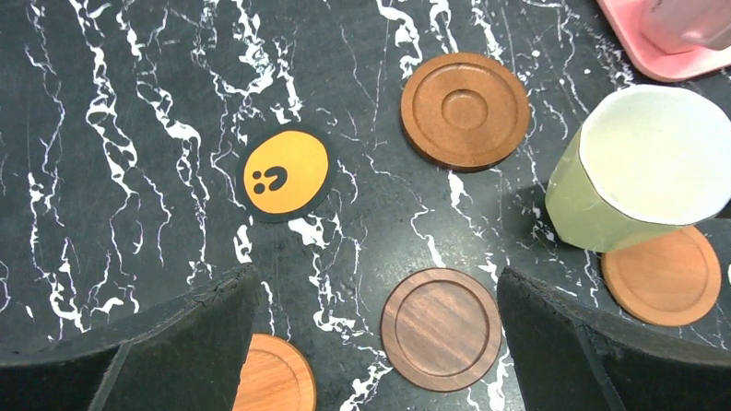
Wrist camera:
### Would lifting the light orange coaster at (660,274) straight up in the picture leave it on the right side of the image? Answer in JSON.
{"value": "yes"}

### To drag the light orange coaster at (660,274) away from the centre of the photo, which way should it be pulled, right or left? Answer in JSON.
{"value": "right"}

